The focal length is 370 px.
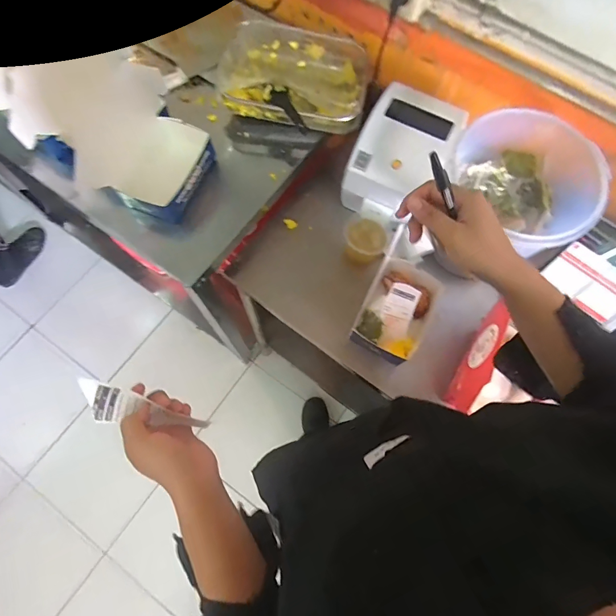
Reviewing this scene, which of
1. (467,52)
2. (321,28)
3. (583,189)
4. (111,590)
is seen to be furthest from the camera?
(111,590)

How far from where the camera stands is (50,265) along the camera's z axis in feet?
5.297

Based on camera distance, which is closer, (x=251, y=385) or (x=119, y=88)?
(x=119, y=88)

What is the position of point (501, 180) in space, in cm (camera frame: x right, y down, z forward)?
(39.3, -25.8, 75.6)

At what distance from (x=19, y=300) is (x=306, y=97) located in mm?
1441

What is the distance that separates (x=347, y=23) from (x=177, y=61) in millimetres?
379

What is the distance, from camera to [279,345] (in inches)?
50.55

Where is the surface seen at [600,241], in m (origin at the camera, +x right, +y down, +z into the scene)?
(0.533, -0.122, 0.679)

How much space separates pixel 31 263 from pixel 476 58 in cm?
172.1

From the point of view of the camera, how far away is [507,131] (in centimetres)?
69.2

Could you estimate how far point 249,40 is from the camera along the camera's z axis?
2.564ft

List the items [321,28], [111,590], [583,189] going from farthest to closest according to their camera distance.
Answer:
[111,590] → [321,28] → [583,189]

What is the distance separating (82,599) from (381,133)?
173.3 centimetres

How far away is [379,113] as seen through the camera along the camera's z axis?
0.714 m

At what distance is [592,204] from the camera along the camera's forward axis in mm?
639

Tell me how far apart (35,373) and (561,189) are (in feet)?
5.794

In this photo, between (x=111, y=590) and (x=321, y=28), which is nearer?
(x=321, y=28)

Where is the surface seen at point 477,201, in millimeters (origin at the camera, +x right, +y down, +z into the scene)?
(163, -102, 357)

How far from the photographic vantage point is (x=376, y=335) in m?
0.721

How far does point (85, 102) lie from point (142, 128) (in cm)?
9.8

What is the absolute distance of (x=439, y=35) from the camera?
0.723 metres

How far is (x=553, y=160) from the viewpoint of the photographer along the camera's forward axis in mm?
667
